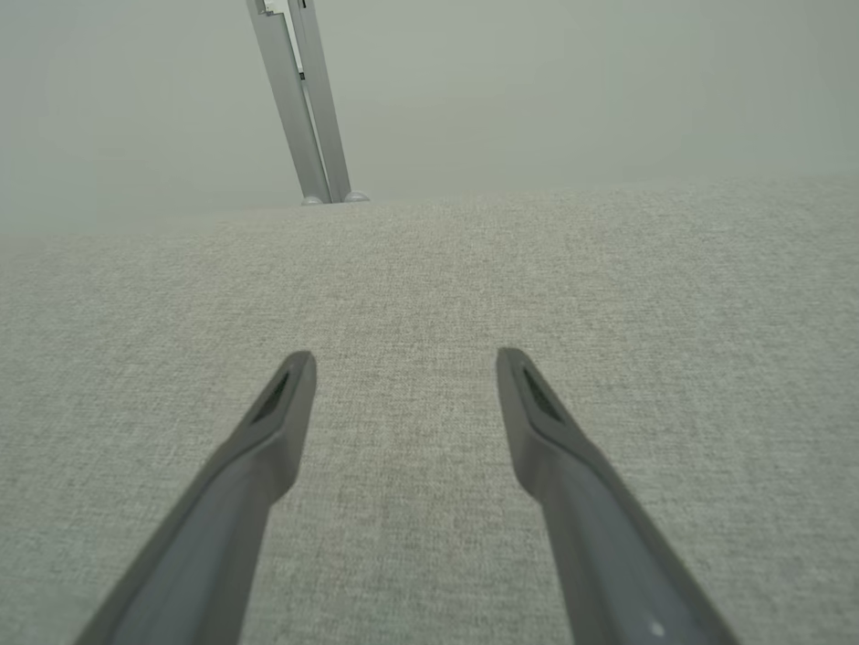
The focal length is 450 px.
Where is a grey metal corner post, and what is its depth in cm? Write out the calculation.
Pixel: (309, 120)
Opposite edges: (277, 107), (331, 93)
Span in pixels = sqrt((331 - 277)^2 + (107 - 93)^2) = 56 px
Physical span ≈ 7.4 cm
Depth = focal length * physical span / span in pixels = 450 * 7.4 / 56 = 59.5 cm
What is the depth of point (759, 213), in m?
0.237
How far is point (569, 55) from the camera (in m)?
0.500
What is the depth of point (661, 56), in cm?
49.0
